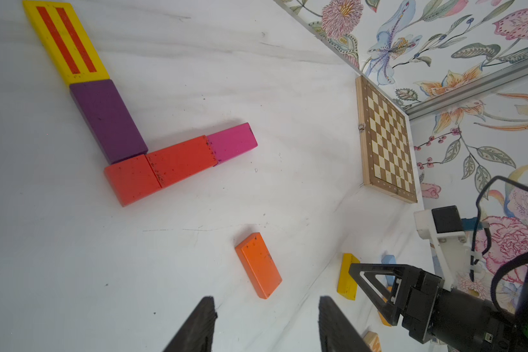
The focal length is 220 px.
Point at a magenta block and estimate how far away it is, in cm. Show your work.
Pixel: (230, 142)
Opposite edges: (227, 129), (237, 155)
Span in pixels = √((237 − 227)² + (155 − 129)²) = 28 px
Physical span ≈ 2.9 cm
Distance from the camera = focal length × physical span / span in pixels = 220 × 2.9 / 28 = 22.8 cm
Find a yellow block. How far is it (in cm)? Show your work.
Pixel: (53, 18)
Opposite edges: (46, 50), (84, 30)
Span in pixels = √((84 − 46)² + (50 − 30)²) = 43 px
Physical span ≈ 3.0 cm
Distance from the camera = focal length × physical span / span in pixels = 220 × 3.0 / 43 = 15.3 cm
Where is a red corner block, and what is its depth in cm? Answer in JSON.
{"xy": [130, 175], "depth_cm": 16.9}
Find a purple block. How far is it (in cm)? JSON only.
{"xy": [98, 99], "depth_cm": 16.6}
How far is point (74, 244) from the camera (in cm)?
15.4
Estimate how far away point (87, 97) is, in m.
0.162
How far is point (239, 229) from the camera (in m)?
0.237
